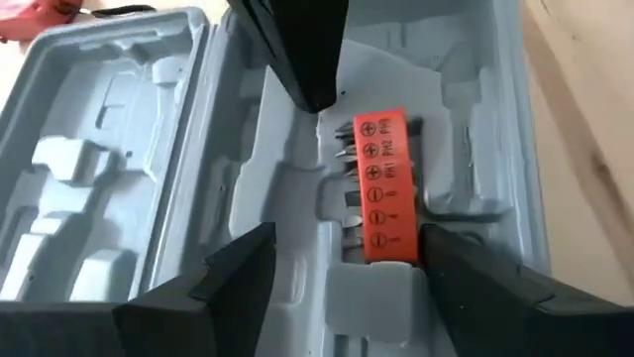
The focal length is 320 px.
The width across the red bit holder seen at (x=384, y=183) works out to 17 mm.
Checking the case seen at (x=118, y=178) against the red bit holder seen at (x=384, y=183), the one with less depth is the red bit holder.
The longest visible dimension of the red bit holder seen at (x=384, y=183) is 50 mm.
